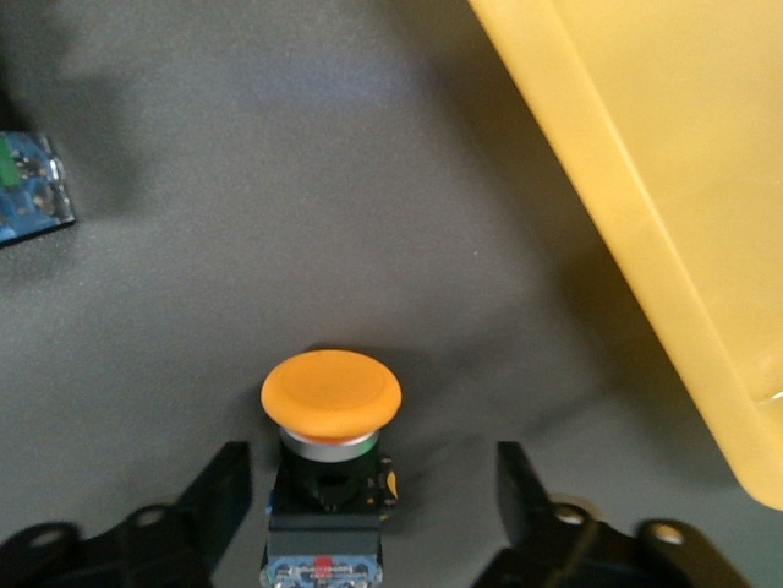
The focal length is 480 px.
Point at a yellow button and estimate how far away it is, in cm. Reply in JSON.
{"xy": [330, 395], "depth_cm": 12.6}
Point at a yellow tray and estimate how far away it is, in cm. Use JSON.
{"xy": [653, 98], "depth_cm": 14.0}
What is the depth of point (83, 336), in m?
0.141
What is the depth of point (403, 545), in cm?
17.9
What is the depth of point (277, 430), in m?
0.158
